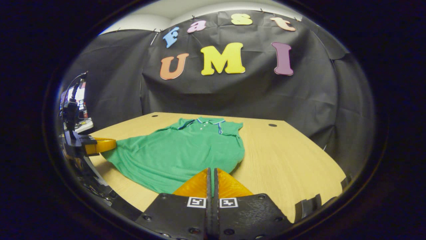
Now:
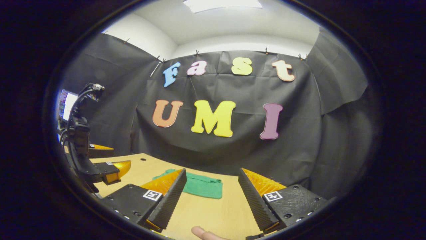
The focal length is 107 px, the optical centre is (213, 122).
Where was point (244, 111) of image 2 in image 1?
[253, 49]
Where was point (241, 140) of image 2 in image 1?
[255, 75]
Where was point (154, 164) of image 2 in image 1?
[166, 117]
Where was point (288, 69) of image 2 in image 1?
[287, 23]
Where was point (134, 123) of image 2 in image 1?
[143, 87]
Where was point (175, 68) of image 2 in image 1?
[174, 31]
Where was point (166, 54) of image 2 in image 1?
[162, 26]
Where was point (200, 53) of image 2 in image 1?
[197, 16]
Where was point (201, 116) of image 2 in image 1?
[209, 59]
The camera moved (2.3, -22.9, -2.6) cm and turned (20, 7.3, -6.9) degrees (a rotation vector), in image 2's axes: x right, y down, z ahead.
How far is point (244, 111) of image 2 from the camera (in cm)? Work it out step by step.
Match in image 1: (253, 49)
Lens distortion: too large to triangulate
Depth by eye: about 77.4 cm
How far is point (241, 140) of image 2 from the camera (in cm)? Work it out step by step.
Match in image 1: (255, 75)
Lens distortion: too large to triangulate
Depth by eye: about 75.1 cm
